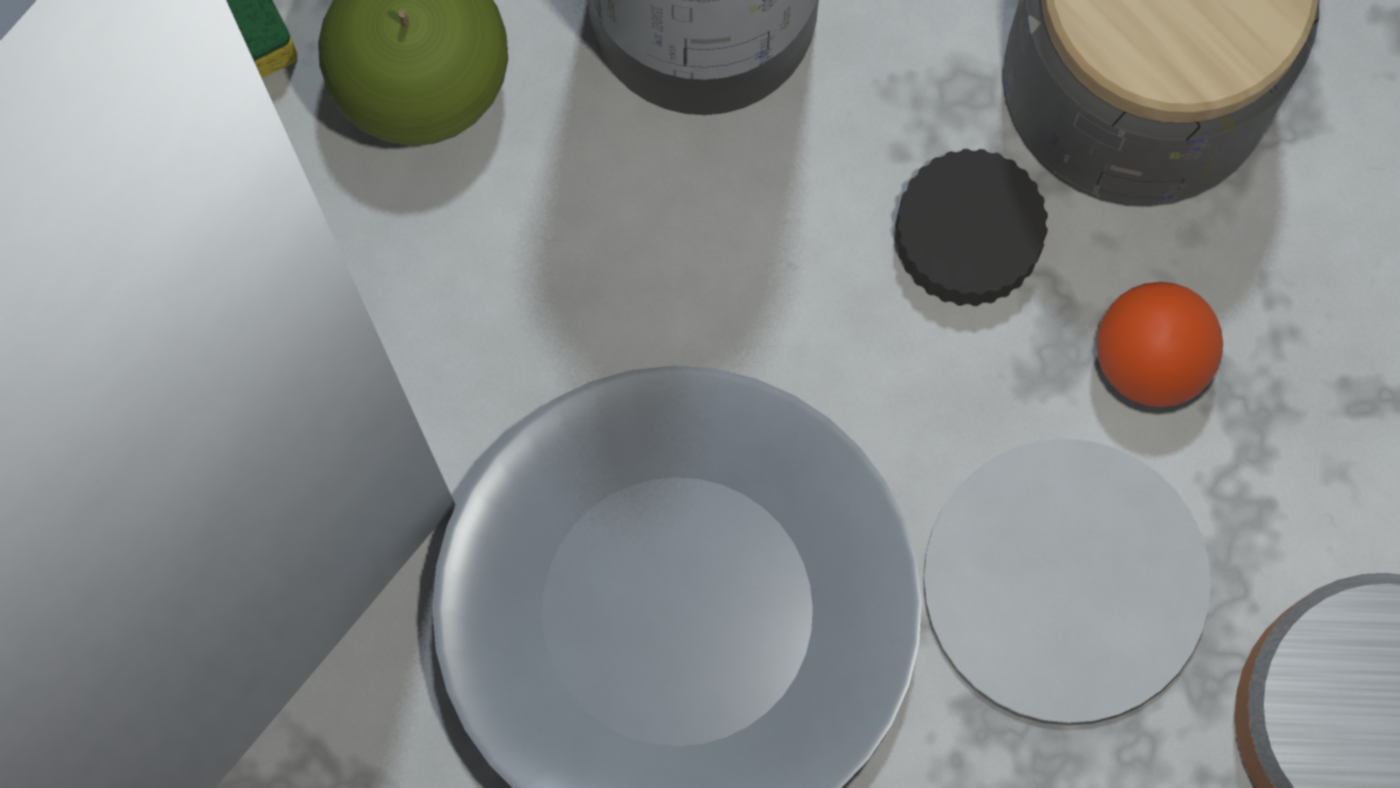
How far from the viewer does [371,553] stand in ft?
3.17

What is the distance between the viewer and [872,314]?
1040 millimetres

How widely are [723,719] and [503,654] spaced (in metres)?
0.07

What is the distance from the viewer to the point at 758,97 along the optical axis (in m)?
1.05

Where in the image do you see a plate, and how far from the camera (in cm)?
(677, 591), 101.8 cm

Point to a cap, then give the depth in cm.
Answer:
[970,227], 102.8 cm

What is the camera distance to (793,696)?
3.313 feet

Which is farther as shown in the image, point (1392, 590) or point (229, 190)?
point (1392, 590)

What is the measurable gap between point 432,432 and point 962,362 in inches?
6.79

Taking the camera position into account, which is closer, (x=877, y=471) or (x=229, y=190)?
(x=229, y=190)

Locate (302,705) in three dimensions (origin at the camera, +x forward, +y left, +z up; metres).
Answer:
(1.015, 0.126, -0.099)

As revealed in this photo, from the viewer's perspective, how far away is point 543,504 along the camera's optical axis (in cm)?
101.8

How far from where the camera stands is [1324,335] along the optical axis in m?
1.04

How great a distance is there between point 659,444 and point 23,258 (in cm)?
49.6

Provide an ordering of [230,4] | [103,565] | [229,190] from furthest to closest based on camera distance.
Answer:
[230,4], [103,565], [229,190]

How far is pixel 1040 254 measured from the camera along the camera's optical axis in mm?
1033

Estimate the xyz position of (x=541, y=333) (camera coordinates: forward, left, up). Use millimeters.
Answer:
(1039, 51, 20)

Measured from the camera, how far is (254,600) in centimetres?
87.2

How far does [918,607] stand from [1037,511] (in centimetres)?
5.3
